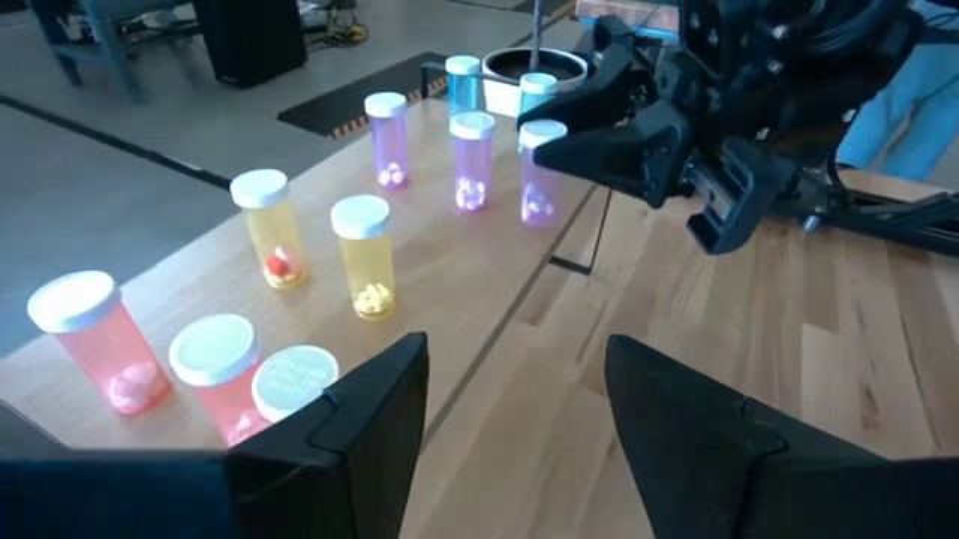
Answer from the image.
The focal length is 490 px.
**To grasp the pink translucent medicine bottle at (75, 307), what opening width is needed? Tell me briefly.**
Something like 2.6 cm.

**What's the actual width across the yellow medicine bottle at (361, 211)? Tell me briefly.**
Around 2.2 cm, I'd say.

**Range to the yellow medicine bottle at (361, 211)? Tell me briefly.**
That's 22.0 cm.

